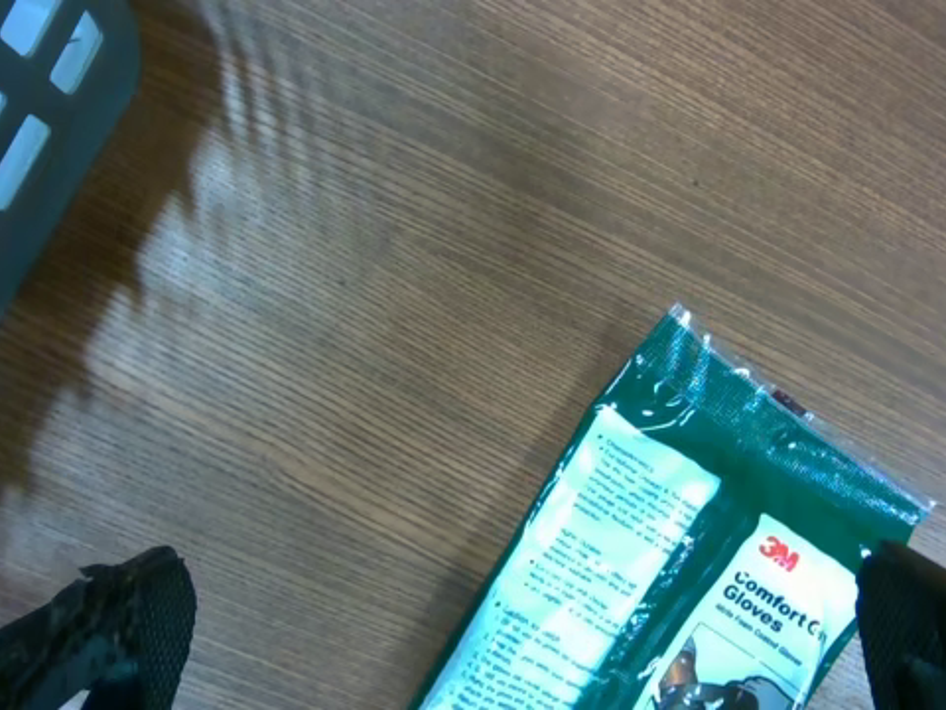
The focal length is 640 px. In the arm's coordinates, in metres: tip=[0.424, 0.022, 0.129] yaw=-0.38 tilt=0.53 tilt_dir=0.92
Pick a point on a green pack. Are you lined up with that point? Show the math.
Green pack: at (667, 600)
Where the gripper would land: (465, 470)
Gap right in the image ≈ 0.074 m
Gap up in the image ≈ -0.047 m
Image right, in the arm's axes = (cos(yaw), sin(yaw)) = (cos(-0.38), sin(-0.38)) = (0.929, -0.371)
Image up, in the arm's axes = (-sin(yaw), cos(yaw)) = (0.371, 0.929)
Move = gap right × image right + gap up × image up = 0.074 × (0.929, -0.371) + (-0.047) × (0.371, 0.929) = (0.051, -0.071) m
Target = tip + move = (0.424, 0.022) + (0.051, -0.071) = (0.475, -0.049) m
Distance to move = √(0.051² + (-0.071)²) = 0.087 m
Lined up (within 0.02 m)? 0.087 ≥ 0.02, so no
